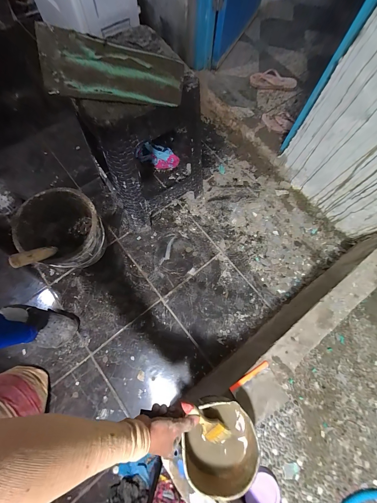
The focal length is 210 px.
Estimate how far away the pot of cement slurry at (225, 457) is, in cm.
46.9
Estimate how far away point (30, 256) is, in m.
0.570
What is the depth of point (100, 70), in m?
0.434
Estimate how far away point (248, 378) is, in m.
0.545
